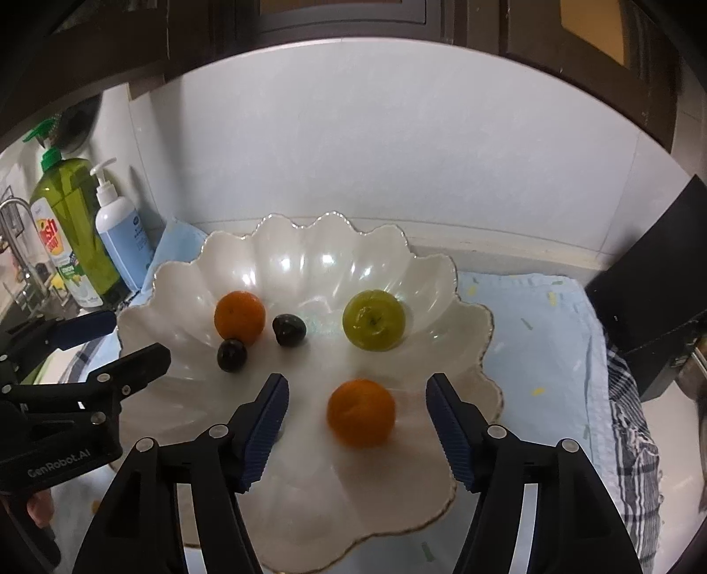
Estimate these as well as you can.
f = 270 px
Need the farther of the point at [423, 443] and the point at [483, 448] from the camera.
point at [423, 443]
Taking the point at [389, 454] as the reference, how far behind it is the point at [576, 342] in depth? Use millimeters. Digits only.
58
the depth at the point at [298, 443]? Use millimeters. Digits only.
166
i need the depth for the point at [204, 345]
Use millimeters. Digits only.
218
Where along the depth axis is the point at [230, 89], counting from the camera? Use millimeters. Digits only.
175
